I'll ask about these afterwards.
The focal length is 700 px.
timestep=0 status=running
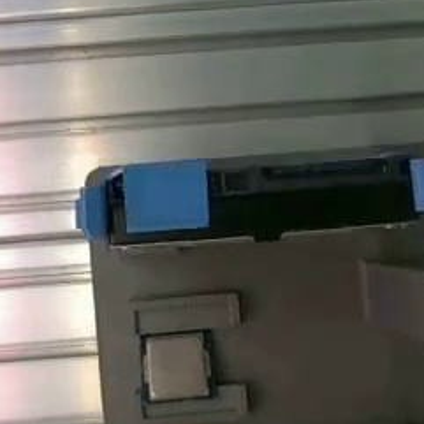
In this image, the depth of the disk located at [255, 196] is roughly 22 cm.
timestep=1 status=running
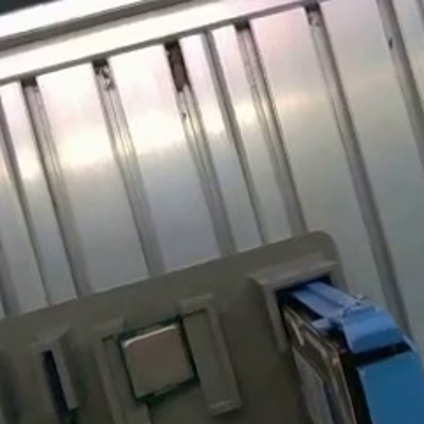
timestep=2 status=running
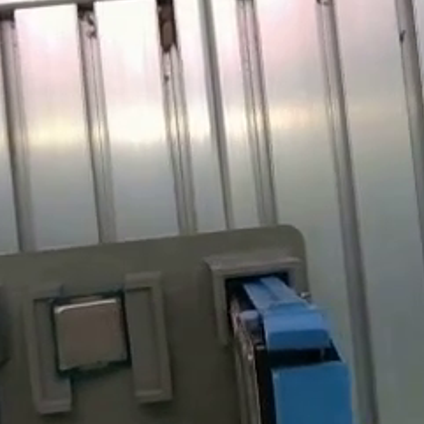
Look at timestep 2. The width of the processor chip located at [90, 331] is 3 cm.
